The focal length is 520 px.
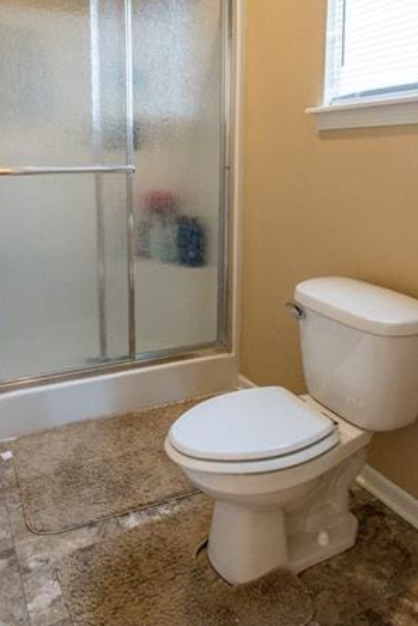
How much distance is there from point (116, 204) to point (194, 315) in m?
0.67

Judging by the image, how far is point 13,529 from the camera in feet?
5.62

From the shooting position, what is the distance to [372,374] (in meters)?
1.44

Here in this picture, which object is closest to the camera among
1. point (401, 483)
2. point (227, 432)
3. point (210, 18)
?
point (227, 432)

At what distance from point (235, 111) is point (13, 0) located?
1.02 meters

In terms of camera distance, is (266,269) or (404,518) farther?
(266,269)

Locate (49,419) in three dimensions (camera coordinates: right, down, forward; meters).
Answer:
(-0.67, 0.44, 2.26)

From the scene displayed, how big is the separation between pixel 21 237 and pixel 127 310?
0.58 meters

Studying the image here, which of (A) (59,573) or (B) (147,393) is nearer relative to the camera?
(A) (59,573)

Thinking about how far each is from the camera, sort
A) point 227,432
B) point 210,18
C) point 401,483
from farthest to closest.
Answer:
point 210,18 > point 401,483 > point 227,432

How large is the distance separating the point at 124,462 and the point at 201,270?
0.94 m

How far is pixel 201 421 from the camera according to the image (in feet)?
4.82

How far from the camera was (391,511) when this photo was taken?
181cm

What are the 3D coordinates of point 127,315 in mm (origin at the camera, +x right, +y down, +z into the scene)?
(-376, 3, 2413)

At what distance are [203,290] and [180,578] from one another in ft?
4.31

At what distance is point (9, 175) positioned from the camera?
1989 mm

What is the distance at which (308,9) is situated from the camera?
5.82ft

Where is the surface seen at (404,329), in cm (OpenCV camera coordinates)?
(50, 4, 138)

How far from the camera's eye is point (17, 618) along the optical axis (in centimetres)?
141

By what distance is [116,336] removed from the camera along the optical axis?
2.41 metres

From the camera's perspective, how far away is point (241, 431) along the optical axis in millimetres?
1419

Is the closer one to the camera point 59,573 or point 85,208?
point 59,573

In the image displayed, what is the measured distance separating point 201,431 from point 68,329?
1101 mm
